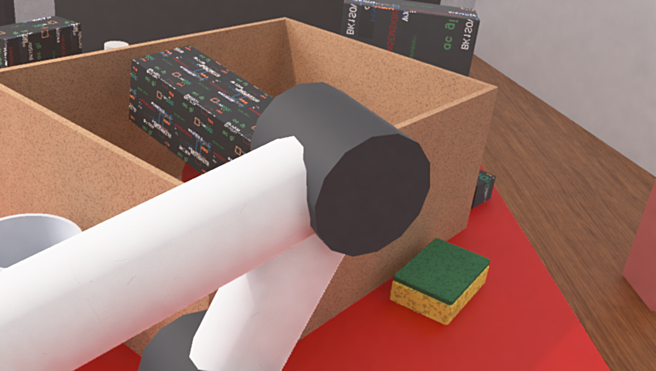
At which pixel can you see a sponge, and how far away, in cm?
(439, 280), 67.5 cm

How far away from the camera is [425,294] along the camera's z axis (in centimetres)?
66.3

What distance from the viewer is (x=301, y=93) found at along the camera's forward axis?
386 mm

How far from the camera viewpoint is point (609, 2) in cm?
351.1

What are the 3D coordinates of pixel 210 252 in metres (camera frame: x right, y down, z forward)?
(-0.053, 0.030, 0.324)

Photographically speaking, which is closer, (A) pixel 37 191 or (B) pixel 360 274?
(A) pixel 37 191

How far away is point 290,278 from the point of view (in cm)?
37.3

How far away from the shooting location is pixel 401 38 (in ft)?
2.944

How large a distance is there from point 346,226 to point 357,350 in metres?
0.288

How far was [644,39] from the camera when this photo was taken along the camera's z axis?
10.834 ft

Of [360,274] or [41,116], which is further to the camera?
[360,274]

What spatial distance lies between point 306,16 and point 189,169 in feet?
2.008

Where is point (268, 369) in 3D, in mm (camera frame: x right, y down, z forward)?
(-32, 99, 391)

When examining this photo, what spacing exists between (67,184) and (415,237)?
13.24 inches

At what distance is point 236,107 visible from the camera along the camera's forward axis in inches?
25.45

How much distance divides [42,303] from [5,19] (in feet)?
7.332

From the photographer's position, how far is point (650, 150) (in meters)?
3.297

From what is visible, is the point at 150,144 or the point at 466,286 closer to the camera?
the point at 466,286
